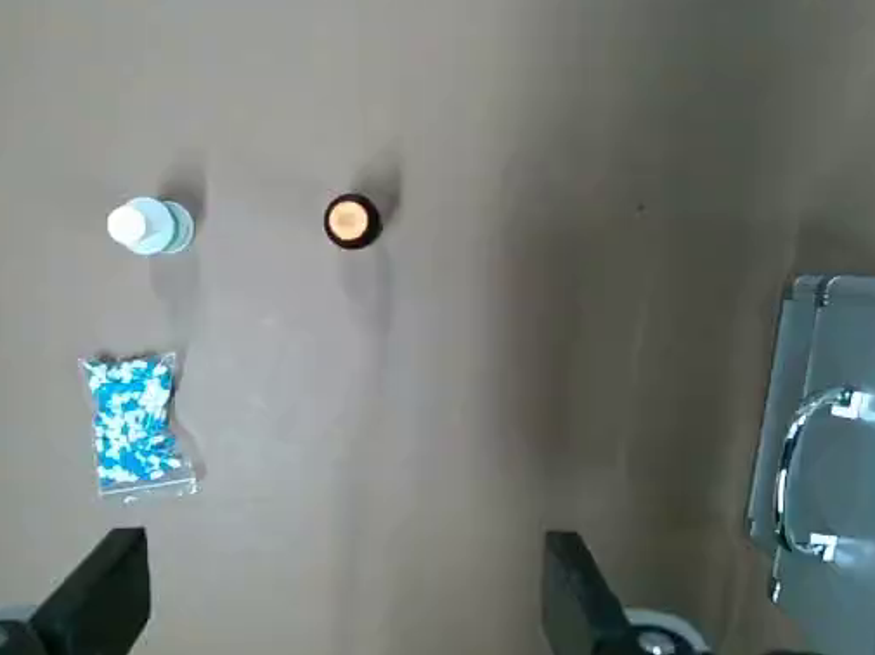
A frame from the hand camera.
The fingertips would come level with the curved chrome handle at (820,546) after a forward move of 26.4 centimetres.
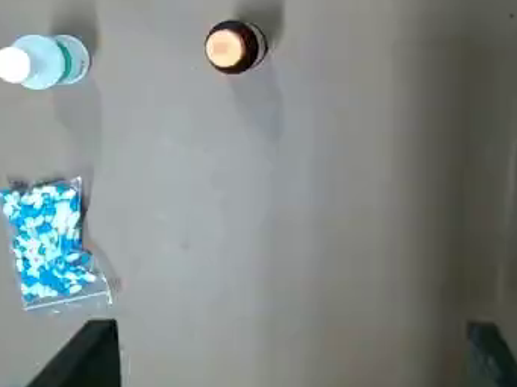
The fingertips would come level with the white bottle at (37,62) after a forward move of 32.7 centimetres.
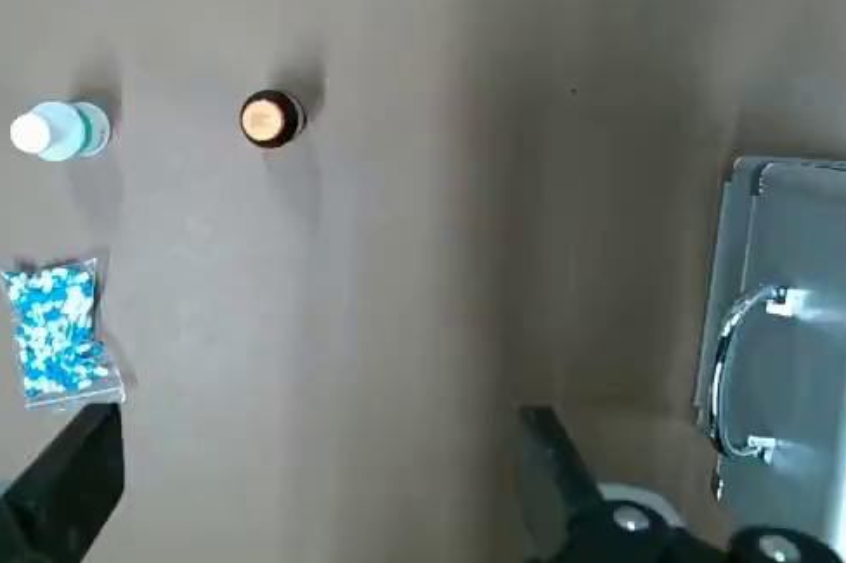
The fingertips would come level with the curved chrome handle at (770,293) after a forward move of 25.0 centimetres.
